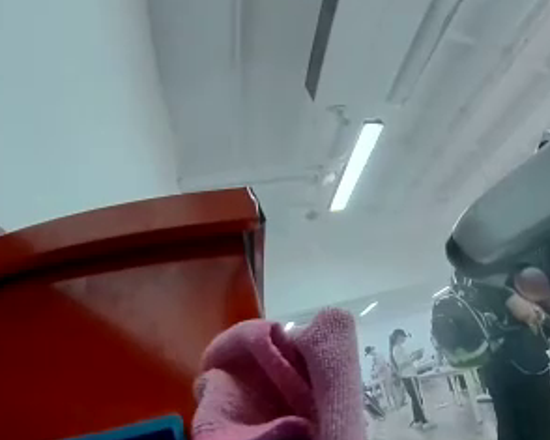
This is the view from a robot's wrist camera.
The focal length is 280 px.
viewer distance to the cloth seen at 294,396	84 mm
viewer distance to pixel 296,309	3494 mm
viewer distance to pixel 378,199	3828 mm
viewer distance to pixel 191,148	2443 mm
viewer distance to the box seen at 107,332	128 mm
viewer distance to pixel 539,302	95 mm
